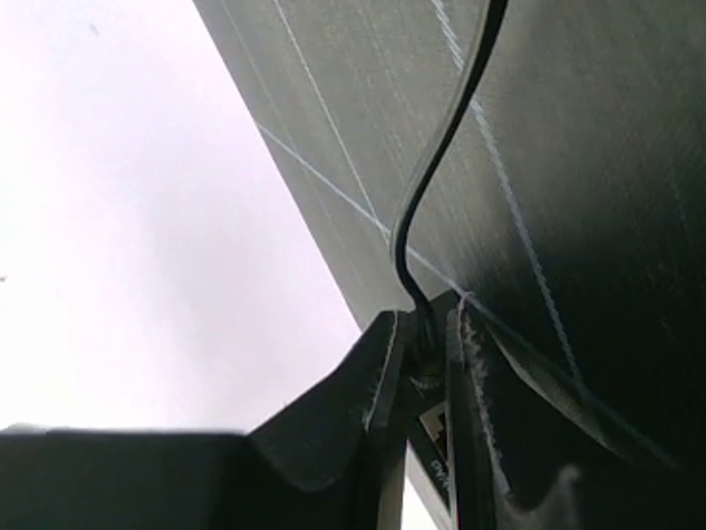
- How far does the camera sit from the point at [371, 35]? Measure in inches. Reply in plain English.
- It's 4.8 inches away.
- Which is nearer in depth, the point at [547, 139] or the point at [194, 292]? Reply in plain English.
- The point at [547, 139].
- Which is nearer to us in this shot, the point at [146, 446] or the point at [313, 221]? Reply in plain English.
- The point at [146, 446] is in front.
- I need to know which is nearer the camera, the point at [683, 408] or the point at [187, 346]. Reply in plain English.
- The point at [683, 408] is the nearer one.
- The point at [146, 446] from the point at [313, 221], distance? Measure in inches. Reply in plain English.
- About 13.8 inches.
